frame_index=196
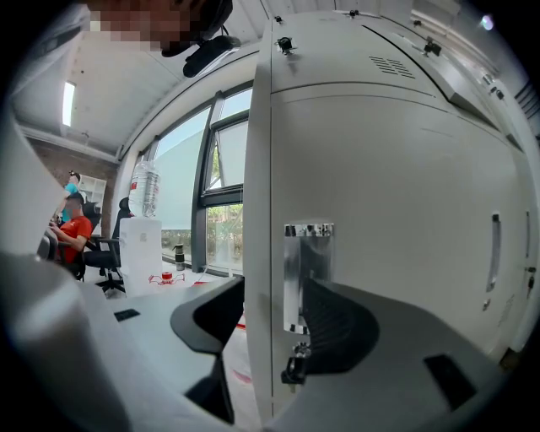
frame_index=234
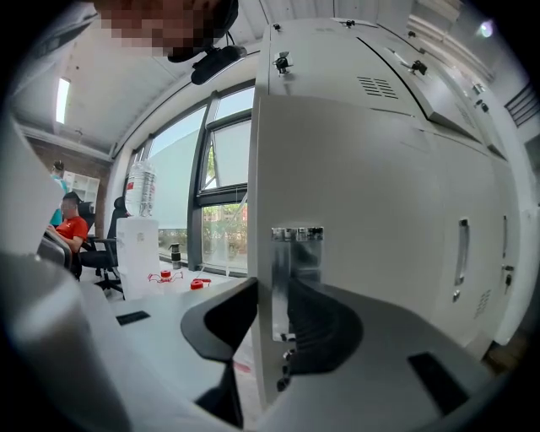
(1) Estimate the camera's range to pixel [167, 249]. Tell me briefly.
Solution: The camera is 131.4 centimetres from pixel [167, 249].
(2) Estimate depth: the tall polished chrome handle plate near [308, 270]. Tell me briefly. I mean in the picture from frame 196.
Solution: 10.1 centimetres from the camera.
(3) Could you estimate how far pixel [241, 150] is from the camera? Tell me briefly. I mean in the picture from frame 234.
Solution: Around 109.5 centimetres.
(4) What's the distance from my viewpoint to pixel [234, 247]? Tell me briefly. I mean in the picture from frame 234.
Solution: 105.3 centimetres, roughly.
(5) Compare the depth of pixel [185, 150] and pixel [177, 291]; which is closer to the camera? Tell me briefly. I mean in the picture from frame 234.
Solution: Pixel [177, 291] is closer to the camera.
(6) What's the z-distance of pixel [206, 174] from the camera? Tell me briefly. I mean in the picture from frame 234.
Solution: Somewhere near 118.2 centimetres.
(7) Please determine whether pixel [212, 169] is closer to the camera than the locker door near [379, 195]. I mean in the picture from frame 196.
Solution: no
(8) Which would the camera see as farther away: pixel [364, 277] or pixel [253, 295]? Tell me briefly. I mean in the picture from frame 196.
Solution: That would be pixel [253, 295].
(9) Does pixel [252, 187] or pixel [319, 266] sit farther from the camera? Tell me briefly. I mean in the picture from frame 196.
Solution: The more distant is pixel [252, 187].
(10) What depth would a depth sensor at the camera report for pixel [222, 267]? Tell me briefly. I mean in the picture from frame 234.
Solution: Depth: 104.5 centimetres.
